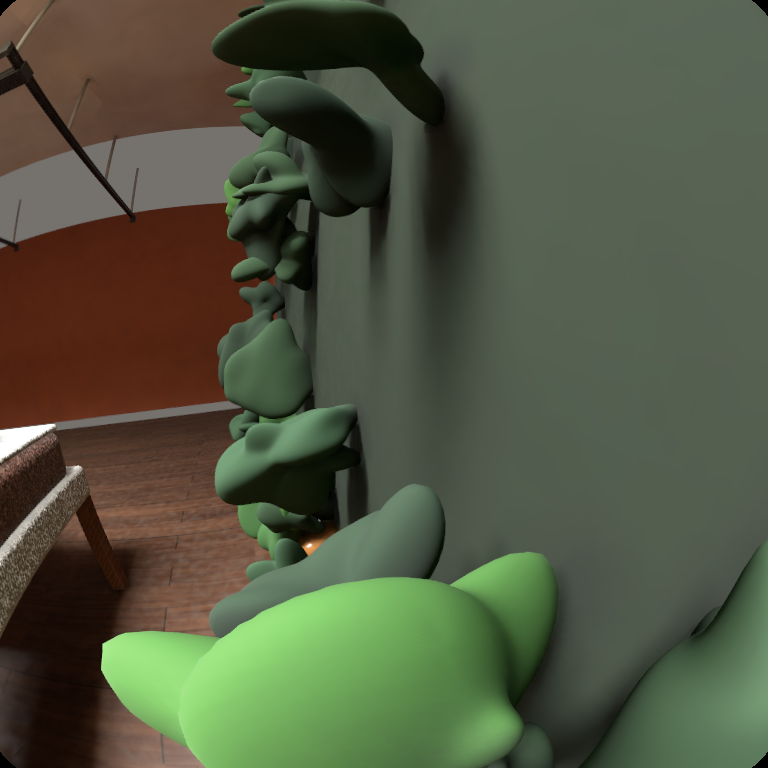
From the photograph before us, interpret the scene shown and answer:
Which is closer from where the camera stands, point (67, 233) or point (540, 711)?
point (540, 711)

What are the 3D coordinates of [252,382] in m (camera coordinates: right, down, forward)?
(-0.286, -0.003, 0.657)

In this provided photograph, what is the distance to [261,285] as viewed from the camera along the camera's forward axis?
0.973m

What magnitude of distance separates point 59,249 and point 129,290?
1.604m

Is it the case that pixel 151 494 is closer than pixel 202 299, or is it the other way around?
pixel 151 494

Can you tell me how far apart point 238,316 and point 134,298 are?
1.663 m

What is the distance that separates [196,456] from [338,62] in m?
2.763

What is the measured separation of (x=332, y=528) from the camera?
69.4 centimetres

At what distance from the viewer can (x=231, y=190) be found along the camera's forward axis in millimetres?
705

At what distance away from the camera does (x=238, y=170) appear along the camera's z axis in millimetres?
651

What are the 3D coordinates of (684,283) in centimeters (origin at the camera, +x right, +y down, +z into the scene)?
(12.4, -4.1, 8.6)

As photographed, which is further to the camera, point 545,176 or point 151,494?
point 151,494

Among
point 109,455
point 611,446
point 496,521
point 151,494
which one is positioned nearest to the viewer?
point 611,446

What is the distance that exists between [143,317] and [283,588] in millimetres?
4975

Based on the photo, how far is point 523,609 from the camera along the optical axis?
0.093m

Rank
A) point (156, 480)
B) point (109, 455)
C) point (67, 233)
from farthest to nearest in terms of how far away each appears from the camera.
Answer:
point (67, 233)
point (109, 455)
point (156, 480)

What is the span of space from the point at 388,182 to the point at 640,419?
31.3 centimetres

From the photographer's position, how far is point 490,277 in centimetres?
19.5

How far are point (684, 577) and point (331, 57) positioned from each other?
0.378 m

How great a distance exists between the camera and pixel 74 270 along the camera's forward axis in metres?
2.951

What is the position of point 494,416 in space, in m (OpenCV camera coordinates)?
(0.075, 0.022, 0.209)

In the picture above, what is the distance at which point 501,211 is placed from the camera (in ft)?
0.572

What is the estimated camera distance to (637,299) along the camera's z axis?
10.9 centimetres
